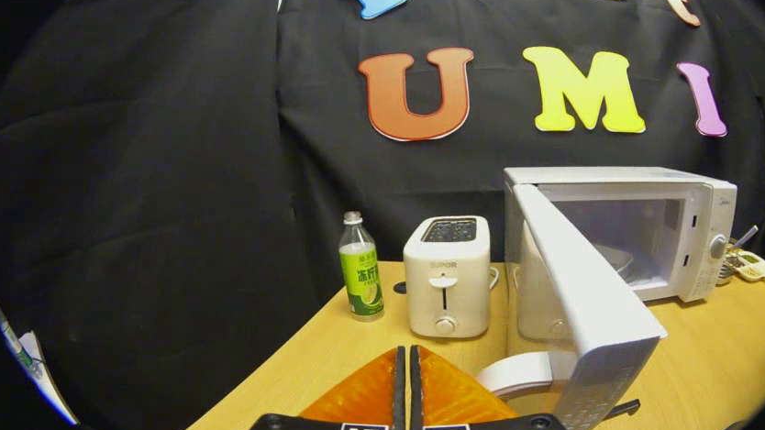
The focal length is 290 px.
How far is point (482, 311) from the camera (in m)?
0.37
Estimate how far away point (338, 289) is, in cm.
80.2
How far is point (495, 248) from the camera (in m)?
0.71
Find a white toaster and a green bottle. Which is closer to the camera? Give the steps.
White toaster: pixel (447, 248), depth ≈ 36.8 cm
Green bottle: pixel (358, 246), depth ≈ 41.7 cm
Depths: 36.8 < 41.7
Closer: white toaster
